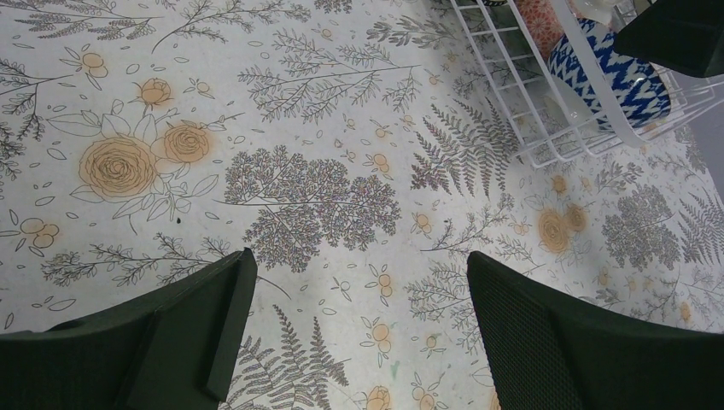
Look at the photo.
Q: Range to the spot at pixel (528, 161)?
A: Roughly 373 millimeters.
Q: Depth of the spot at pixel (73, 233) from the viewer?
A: That's 200 millimeters.
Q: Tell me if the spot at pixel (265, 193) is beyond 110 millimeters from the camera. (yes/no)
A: Yes
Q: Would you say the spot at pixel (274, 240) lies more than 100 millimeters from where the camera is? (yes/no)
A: Yes
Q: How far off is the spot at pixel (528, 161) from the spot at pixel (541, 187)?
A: I'd say 30 millimeters.
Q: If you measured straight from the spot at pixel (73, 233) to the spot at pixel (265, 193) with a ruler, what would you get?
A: Looks like 109 millimeters.
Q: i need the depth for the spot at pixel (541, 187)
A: About 371 millimeters from the camera.
